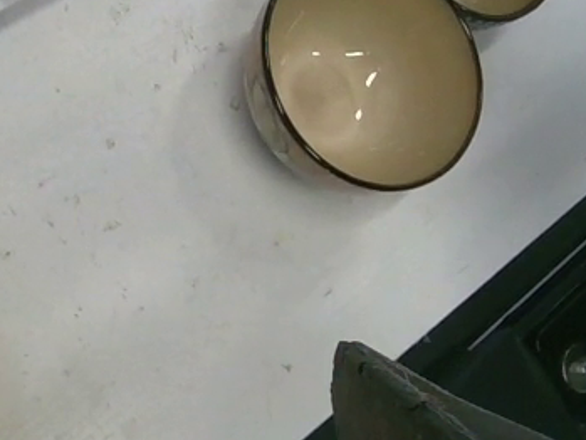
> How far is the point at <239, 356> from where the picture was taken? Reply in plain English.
From where the picture was taken, the point at <239, 356> is about 39.4 centimetres away.
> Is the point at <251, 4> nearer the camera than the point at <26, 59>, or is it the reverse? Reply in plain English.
Between the point at <251, 4> and the point at <26, 59>, the lens is nearest to the point at <26, 59>.
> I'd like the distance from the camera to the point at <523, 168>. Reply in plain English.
As far as I can tell, the point at <523, 168> is 51.4 centimetres from the camera.
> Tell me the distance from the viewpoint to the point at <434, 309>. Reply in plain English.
The point at <434, 309> has a depth from the camera of 46.1 centimetres.
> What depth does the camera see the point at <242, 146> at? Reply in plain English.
Looking through the camera, the point at <242, 146> is about 41.8 centimetres away.
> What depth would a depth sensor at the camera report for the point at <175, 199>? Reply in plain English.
The z-distance from the camera to the point at <175, 199> is 39.3 centimetres.
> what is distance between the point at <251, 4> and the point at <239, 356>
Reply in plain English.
Going straight from the point at <251, 4> to the point at <239, 356> covers 20.5 centimetres.
